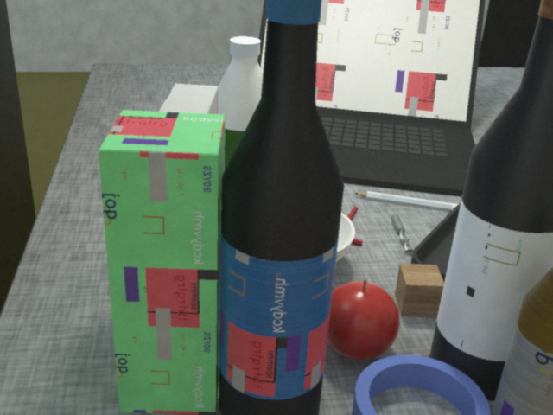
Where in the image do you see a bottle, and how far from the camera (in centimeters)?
(279, 233), 37.6 centimeters

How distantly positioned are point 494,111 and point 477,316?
0.74 m

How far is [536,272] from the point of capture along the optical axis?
1.469ft

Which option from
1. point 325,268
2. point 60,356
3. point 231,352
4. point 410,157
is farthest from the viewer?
point 410,157

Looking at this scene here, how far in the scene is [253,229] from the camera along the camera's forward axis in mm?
379

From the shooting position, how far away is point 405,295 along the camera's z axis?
581mm

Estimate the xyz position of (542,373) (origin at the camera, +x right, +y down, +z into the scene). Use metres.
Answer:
(0.169, 0.106, 0.412)

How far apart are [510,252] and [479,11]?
27.49 inches

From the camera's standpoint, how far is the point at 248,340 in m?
0.42

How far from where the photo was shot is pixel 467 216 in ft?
1.51

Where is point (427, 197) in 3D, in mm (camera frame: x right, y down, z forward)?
(190, -13, 816)

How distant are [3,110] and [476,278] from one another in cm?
98.6

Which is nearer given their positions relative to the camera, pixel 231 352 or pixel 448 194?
pixel 231 352

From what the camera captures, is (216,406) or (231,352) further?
(216,406)

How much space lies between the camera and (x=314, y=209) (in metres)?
0.37

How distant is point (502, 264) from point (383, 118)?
61.5 centimetres

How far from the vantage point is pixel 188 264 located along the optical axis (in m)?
0.41

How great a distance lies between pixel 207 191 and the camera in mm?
389

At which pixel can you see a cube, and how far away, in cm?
[419,290], 57.9 cm
